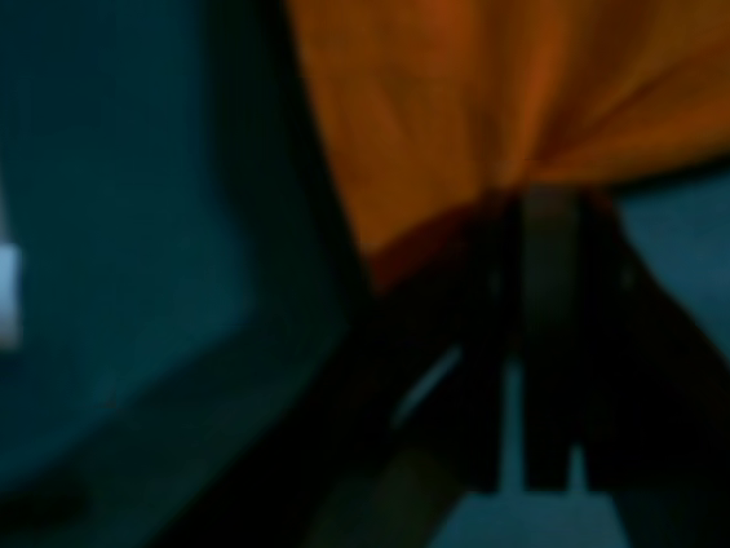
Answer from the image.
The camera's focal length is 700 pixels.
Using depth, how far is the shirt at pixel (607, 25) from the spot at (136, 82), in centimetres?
Estimated: 6.8 centimetres.
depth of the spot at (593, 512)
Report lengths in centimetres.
13.0 centimetres.
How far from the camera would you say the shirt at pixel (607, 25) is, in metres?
I'd say 0.103 metres.
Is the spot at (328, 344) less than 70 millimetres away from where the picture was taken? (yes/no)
No.
